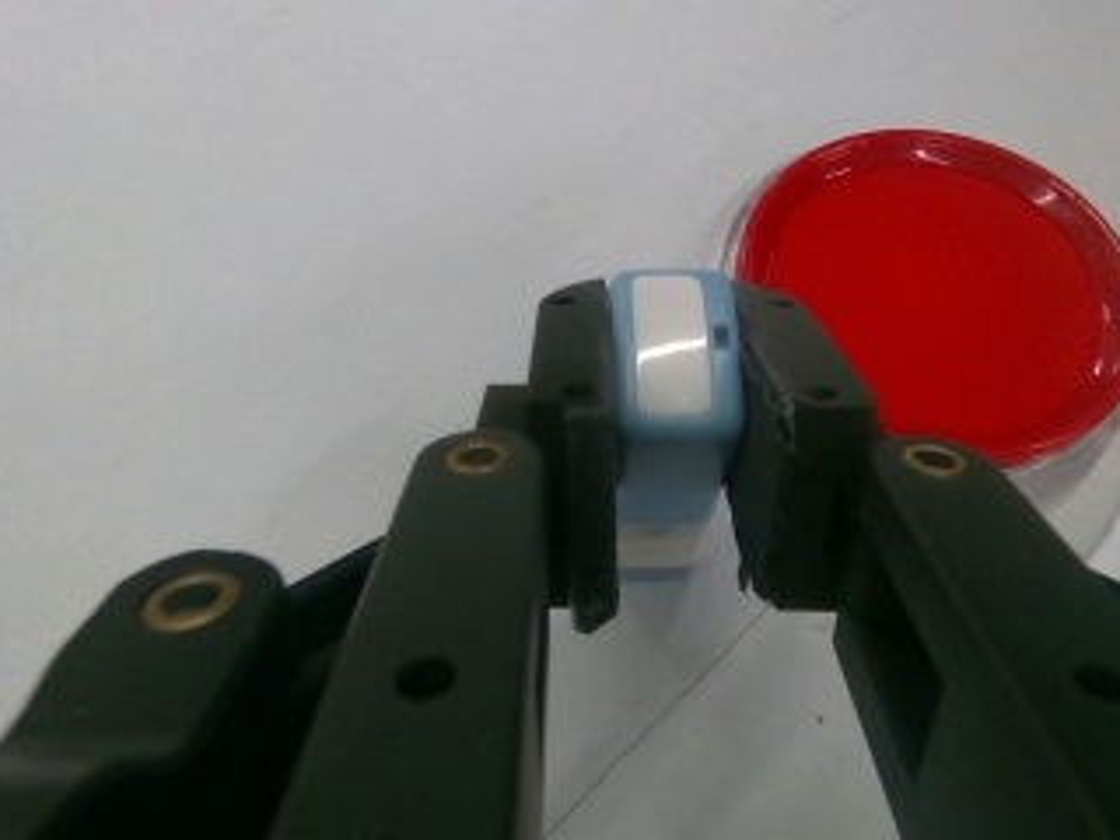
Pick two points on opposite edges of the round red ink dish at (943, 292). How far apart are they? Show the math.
True size ≈ 7.3 cm
Edges: (822, 149), (1099, 426)
Size in pixels = √((1099 − 822)² + (426 − 149)²) = 392 px
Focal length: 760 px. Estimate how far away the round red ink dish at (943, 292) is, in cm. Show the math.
Depth = focal length × true size / size in pixels = 760 × 7.3 / 392 = 14.2 cm
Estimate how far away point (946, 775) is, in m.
0.061
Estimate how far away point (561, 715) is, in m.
0.122
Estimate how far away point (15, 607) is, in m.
0.130
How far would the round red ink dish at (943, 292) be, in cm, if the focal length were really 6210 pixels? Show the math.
Depth = focal length × true size / size in pixels = 6210 × 7.3 / 392 = 115.6 cm
